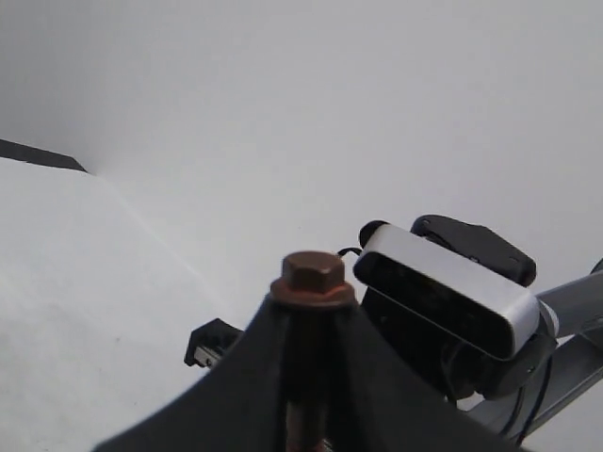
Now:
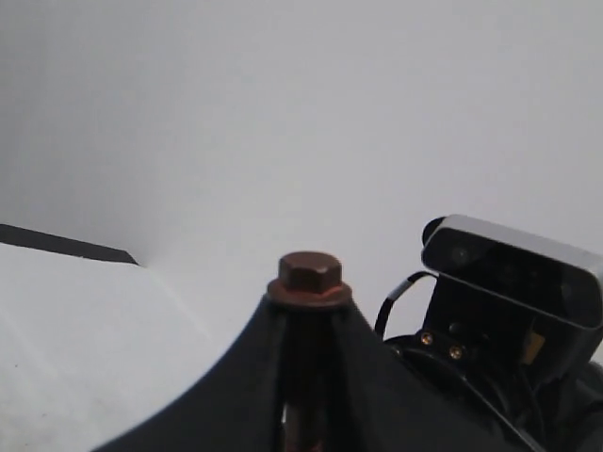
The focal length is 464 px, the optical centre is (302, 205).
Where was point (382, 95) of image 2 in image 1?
[351, 21]
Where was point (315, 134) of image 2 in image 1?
[278, 57]
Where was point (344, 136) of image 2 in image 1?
[308, 62]
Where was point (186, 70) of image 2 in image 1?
out of view
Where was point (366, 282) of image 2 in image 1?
[322, 213]
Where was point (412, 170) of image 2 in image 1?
[375, 104]
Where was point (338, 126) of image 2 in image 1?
[303, 51]
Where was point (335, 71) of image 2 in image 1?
out of view
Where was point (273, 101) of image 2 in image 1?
[235, 17]
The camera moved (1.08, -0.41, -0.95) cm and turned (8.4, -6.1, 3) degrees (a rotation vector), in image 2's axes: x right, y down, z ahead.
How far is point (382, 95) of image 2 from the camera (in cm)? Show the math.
In image 1: (351, 21)
Lens distortion: small
Corrected for the turn = (351, 21) rotated by (-8.4, 6.1, -3) degrees = (391, 90)
Disparity in x = 391 - 382 = 9 px, too small to triangulate
Depth by eye: about 71.3 cm
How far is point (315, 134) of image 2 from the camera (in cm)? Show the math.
In image 1: (278, 57)
Lens distortion: small
Corrected for the turn = (278, 57) rotated by (-8.4, 6.1, -3) degrees = (322, 129)
Disparity in x = 322 - 315 = 7 px, too small to triangulate
Depth by eye: about 75.7 cm
